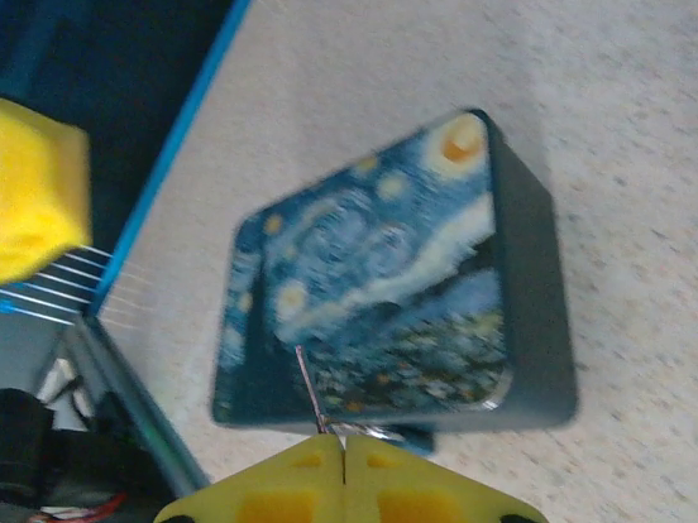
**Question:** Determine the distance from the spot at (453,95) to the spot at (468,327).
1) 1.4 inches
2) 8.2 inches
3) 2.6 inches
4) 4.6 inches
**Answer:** 2) 8.2 inches

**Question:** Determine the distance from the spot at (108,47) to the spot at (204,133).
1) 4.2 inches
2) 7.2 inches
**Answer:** 2) 7.2 inches

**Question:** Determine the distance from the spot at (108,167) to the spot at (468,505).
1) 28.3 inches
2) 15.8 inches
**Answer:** 1) 28.3 inches

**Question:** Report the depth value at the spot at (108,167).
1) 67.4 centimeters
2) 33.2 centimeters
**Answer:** 1) 67.4 centimeters

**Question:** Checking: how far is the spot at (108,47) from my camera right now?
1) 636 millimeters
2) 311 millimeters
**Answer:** 1) 636 millimeters

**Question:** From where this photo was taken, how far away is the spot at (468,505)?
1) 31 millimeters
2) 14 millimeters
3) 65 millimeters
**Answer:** 3) 65 millimeters

